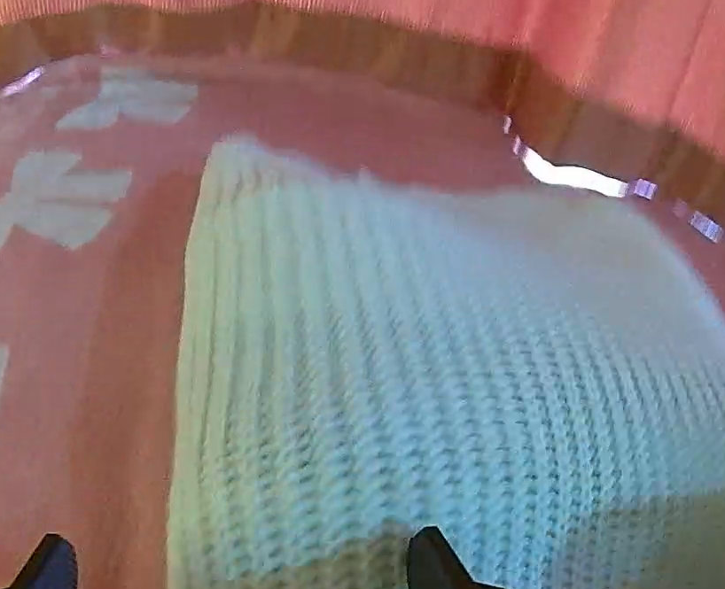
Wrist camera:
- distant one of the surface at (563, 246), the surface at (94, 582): The surface at (563, 246).
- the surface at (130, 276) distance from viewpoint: 24.3 cm.
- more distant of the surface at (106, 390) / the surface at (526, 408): The surface at (106, 390).
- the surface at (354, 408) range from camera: 13.7 cm.
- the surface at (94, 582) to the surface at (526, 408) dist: 14.4 cm.
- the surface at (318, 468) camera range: 12.5 cm.
